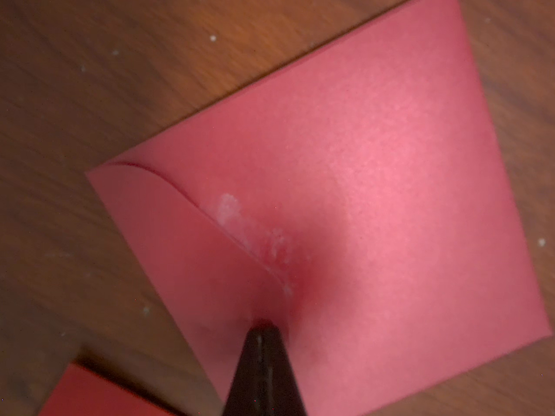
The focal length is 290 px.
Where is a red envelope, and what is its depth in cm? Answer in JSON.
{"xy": [375, 173], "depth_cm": 8.5}
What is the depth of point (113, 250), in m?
0.091
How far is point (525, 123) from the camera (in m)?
0.085
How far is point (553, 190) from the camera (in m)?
0.089
